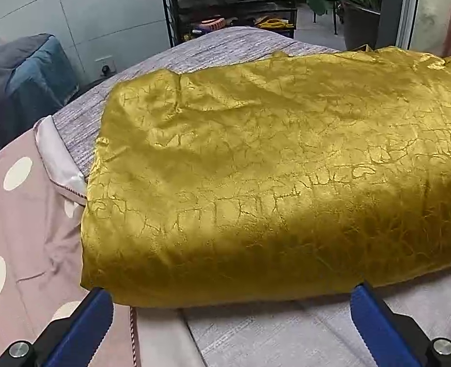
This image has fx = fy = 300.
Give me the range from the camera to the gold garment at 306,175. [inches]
Approximately 7.7 in.
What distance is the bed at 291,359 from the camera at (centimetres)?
Approximately 21.0 cm.
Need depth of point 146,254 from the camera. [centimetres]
Approximately 20.3 cm.
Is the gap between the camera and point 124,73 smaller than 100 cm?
Yep.
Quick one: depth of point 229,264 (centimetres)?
Approximately 19.9 cm.
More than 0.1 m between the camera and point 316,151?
Yep.
